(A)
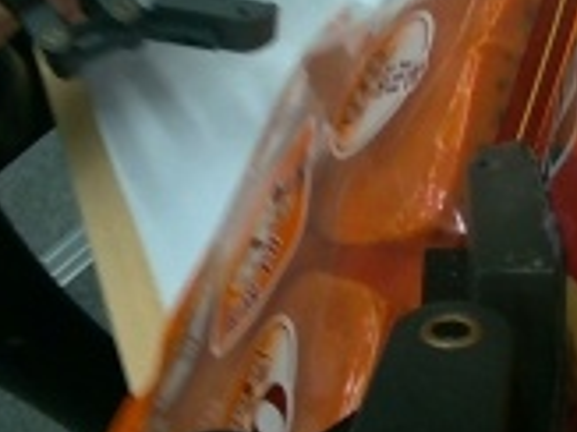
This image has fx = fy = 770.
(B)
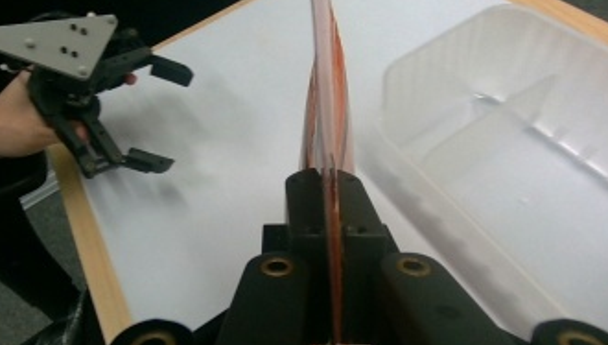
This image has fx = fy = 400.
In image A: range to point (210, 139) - 31.6 cm
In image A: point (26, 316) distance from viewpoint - 47.9 cm
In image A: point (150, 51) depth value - 36.6 cm
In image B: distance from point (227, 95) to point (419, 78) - 21.0 cm
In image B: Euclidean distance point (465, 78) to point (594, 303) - 20.5 cm
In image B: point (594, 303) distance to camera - 28.3 cm
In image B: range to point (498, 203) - 33.1 cm
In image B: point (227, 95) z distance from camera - 44.2 cm
